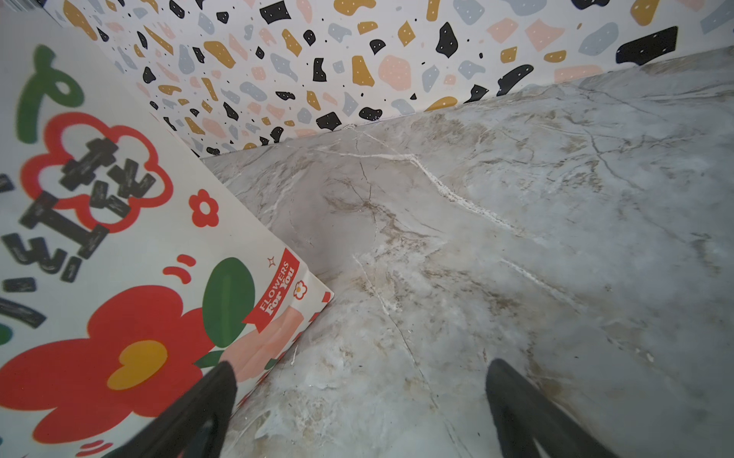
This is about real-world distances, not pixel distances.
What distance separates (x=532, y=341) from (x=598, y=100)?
0.31 meters

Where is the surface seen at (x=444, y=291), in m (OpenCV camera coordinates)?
(0.078, 0.056, 0.241)

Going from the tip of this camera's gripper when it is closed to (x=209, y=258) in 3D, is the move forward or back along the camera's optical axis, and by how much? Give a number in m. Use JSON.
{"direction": "forward", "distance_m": 0.069}

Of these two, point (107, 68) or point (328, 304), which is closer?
point (107, 68)

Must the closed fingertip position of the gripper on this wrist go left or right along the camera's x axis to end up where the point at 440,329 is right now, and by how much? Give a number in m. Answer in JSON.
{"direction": "right", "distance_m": 0.069}

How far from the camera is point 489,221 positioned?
268mm

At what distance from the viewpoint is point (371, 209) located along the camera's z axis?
1.139ft

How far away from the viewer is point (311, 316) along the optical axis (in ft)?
0.85

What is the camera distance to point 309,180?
0.45m

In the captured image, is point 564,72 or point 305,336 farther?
point 564,72

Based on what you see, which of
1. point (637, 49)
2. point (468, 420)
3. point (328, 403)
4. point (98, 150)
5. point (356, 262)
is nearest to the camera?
point (98, 150)

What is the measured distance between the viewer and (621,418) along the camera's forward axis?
155mm

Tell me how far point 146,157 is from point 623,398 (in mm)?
307

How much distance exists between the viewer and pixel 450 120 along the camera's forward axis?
1.320 feet

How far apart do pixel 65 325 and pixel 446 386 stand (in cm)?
23.2

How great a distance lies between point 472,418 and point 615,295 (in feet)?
0.45

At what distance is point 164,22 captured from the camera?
0.50 m

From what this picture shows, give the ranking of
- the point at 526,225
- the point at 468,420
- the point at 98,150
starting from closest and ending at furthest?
1. the point at 98,150
2. the point at 468,420
3. the point at 526,225

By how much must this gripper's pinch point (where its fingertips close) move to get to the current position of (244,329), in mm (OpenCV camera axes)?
(-87, 22, 100)

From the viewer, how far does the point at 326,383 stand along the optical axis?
0.23m

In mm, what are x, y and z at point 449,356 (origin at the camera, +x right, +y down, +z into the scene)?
(71, 97, 207)

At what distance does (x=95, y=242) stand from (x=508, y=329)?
26.9 centimetres

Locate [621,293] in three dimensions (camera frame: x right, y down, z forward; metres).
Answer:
(0.195, 0.046, 0.191)

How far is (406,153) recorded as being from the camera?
0.40 metres

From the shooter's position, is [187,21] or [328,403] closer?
[328,403]

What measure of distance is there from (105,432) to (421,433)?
0.667 ft

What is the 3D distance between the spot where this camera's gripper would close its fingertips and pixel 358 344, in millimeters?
156
